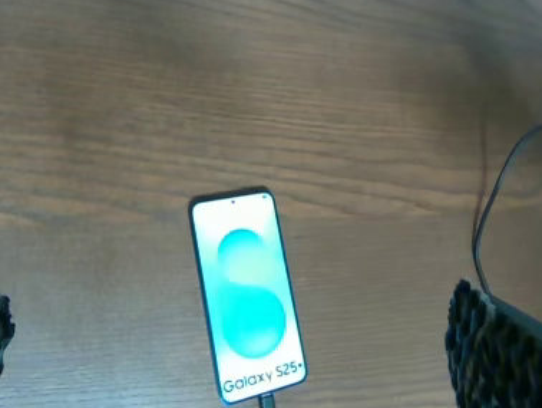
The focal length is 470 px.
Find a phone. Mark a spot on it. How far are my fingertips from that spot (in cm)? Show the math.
Where the fingertips would meet: pixel (228, 315), depth ≈ 9.5 cm
Phone: pixel (247, 290), depth ≈ 37.6 cm
Forward = object depth - fingertip depth = 37.6 - 9.5 = 28.1 cm
Right of the fingertips ≈ 1.2 cm
Down from the fingertips ≈ 8.0 cm
Straight-line distance = √(forward² + right² + down²) = √(28.1² + 1.2² + 8.0²) = 29.2 cm
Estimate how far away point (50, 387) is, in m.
0.323
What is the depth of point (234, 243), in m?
0.382
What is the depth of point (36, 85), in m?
0.368
